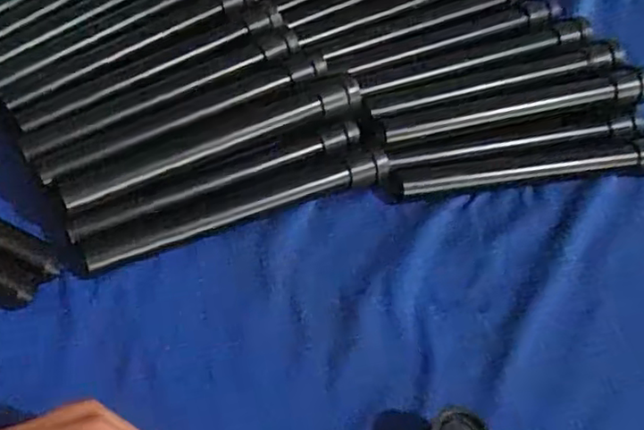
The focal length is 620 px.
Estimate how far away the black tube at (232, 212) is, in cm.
47.3
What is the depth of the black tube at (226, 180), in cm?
47.7
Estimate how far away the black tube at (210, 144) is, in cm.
47.4
